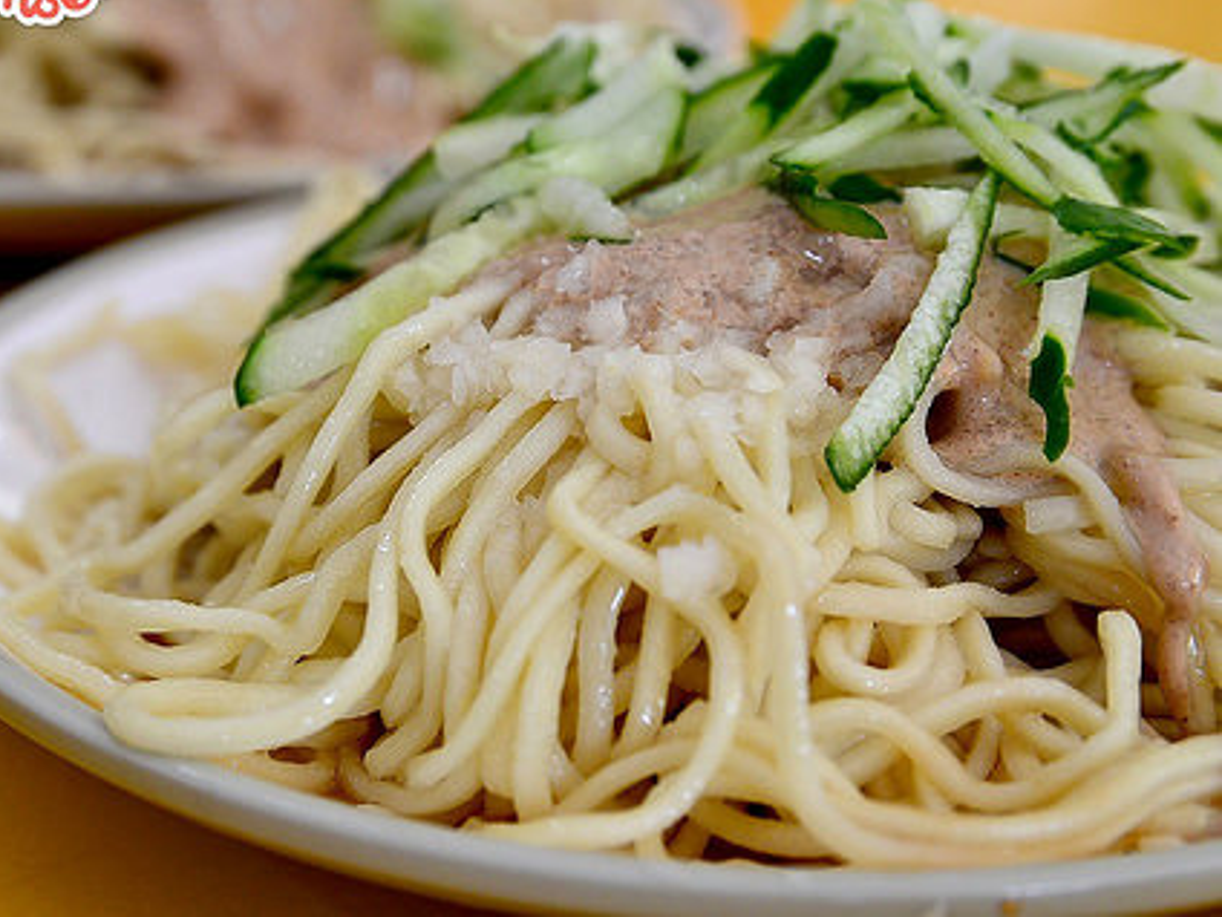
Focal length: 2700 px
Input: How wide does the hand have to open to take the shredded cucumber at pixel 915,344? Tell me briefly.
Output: I'd put it at 0.6 centimeters.
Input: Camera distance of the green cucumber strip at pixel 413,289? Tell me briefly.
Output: 36.9 centimeters from the camera.
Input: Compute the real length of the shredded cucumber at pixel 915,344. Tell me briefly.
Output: Somewhere around 4.4 centimeters.
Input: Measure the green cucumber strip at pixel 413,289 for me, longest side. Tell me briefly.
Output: My estimate is 5.6 centimeters.
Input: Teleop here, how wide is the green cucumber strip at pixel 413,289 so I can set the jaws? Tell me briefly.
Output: 0.7 centimeters
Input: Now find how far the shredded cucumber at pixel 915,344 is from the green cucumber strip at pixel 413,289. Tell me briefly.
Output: My estimate is 7.0 centimeters.
